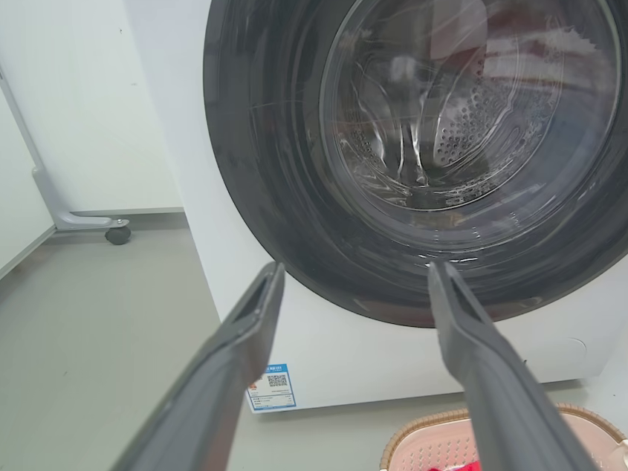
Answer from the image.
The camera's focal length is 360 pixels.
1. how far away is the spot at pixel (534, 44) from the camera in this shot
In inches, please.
14 inches
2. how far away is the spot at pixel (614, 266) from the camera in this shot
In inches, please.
17 inches
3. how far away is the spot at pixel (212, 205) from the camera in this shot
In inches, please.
16 inches
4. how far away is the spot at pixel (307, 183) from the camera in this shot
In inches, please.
15 inches
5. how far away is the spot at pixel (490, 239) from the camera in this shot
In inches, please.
17 inches
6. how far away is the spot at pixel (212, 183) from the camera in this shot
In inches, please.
15 inches
